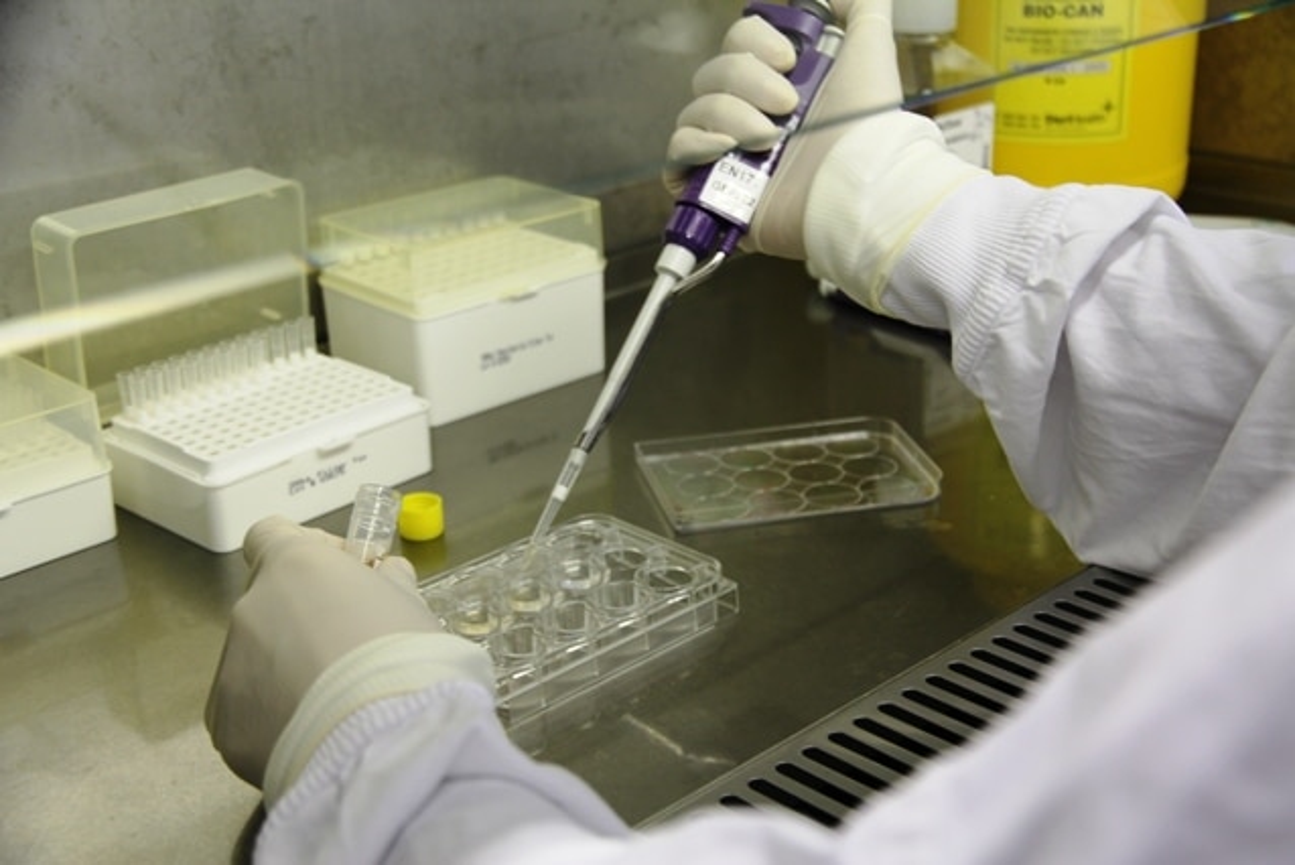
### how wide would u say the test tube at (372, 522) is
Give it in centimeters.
1.6

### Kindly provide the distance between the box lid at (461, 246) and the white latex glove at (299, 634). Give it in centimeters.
37.4

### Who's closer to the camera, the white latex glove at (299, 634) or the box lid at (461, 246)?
white latex glove

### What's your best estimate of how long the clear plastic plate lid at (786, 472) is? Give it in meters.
0.124

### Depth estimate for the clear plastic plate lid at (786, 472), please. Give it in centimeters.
104.8

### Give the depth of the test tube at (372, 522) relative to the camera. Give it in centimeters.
87.1

